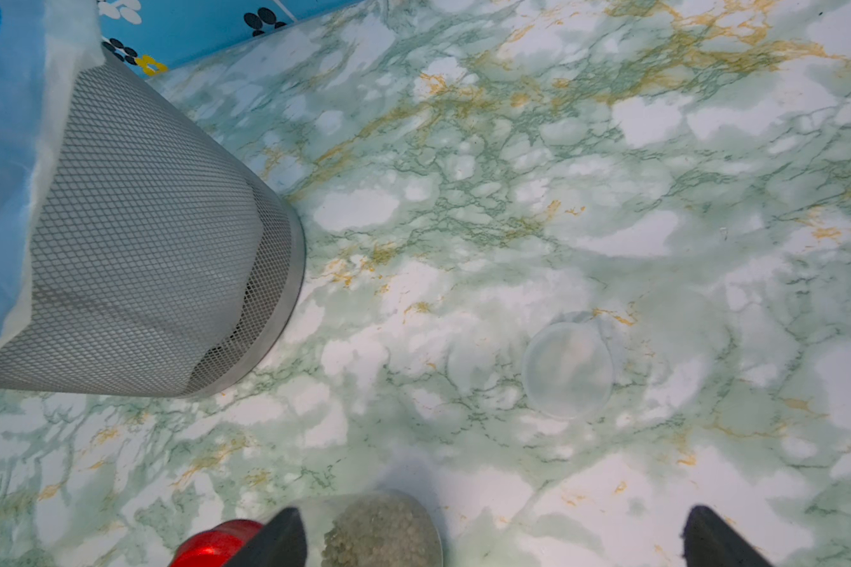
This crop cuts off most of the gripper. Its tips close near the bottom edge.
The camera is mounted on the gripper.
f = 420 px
Operator: In the photo, does the red lid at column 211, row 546 appear to the left of the hand?
Robot: yes
Operator: Robot self-check: advance 20 cm in gripper direction; still short of the thin translucent plastic bag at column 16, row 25?
Robot: no
Operator: In the wrist camera image, what side-to-side and up-down translation aligns the tool tip with the thin translucent plastic bag?
Robot: Shift 15.9 cm to the left and 9.8 cm up.
Operator: Is the gripper going to be short of the red lid even after moving 1 cm in the direction it points?
Robot: yes
